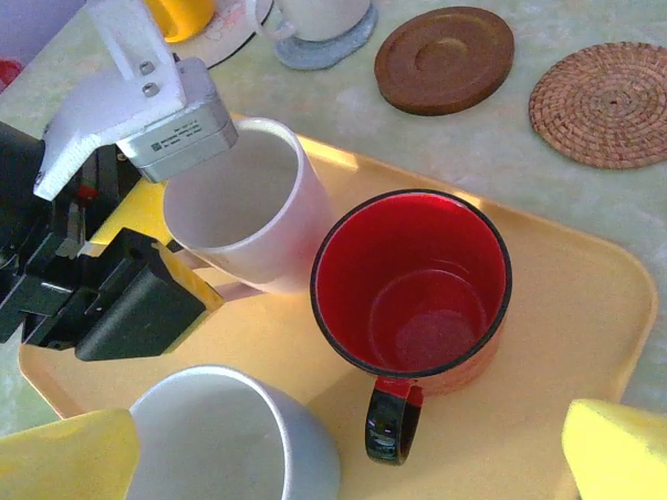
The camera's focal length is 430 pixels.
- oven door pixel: not in this picture
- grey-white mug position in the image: column 229, row 444
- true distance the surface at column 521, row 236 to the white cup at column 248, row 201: 17.4 centimetres
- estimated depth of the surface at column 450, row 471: 22.3 centimetres
